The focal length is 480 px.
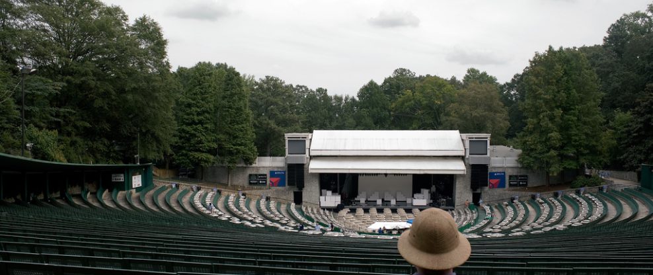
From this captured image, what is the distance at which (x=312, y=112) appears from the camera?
66688 millimetres

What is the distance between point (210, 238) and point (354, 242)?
4301mm

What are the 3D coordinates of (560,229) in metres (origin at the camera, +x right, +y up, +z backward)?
(11.45, -4.52, -23.58)

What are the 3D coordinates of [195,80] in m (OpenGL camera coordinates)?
(-11.40, 4.99, -42.00)

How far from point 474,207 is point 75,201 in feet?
94.1

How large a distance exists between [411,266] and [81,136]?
31.8 m

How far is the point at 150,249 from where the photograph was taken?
8.48 meters

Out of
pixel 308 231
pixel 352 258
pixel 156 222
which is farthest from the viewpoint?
pixel 308 231

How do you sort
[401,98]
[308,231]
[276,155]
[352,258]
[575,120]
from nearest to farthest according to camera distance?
[352,258] → [308,231] → [575,120] → [276,155] → [401,98]

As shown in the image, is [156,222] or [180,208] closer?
[156,222]

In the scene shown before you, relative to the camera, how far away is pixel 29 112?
28.0 metres

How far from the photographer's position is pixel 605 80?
53031 mm

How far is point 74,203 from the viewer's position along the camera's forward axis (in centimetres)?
2206

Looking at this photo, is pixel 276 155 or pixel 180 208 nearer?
pixel 180 208

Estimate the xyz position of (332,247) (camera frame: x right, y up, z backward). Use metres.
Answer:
(0.14, -2.65, -11.57)

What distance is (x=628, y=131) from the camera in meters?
37.1

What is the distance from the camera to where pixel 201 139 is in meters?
41.1

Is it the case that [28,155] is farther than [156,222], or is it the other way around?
[28,155]

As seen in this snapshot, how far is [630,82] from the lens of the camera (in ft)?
152

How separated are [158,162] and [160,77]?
14323 mm

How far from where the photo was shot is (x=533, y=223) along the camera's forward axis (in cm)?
2734

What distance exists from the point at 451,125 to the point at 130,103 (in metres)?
32.8

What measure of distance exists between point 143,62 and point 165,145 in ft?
22.5
